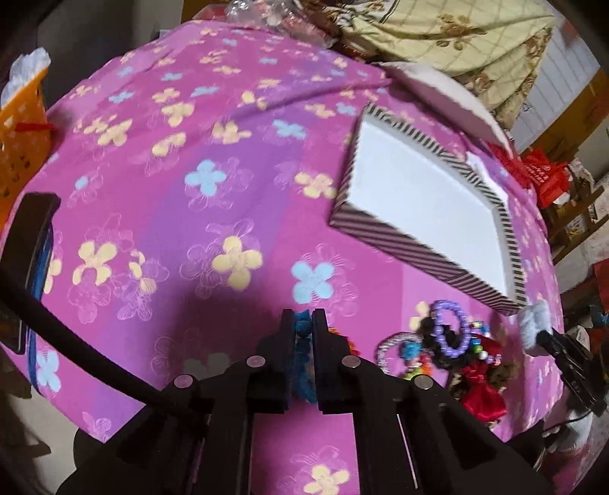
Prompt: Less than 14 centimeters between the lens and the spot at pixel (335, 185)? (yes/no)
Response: No.

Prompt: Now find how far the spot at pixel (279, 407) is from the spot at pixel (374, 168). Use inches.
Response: About 10.9 inches.

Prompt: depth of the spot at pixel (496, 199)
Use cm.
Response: About 33.6 centimeters.

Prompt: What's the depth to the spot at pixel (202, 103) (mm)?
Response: About 230 millimeters.

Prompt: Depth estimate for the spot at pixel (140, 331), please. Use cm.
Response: About 12.8 centimeters.

